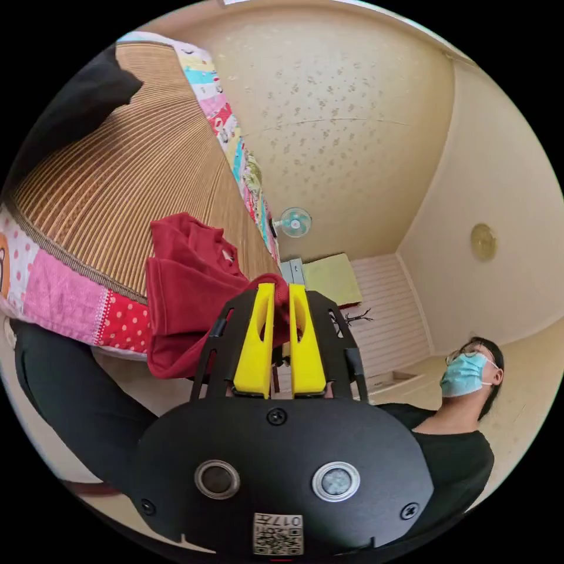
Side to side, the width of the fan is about 0.4m.
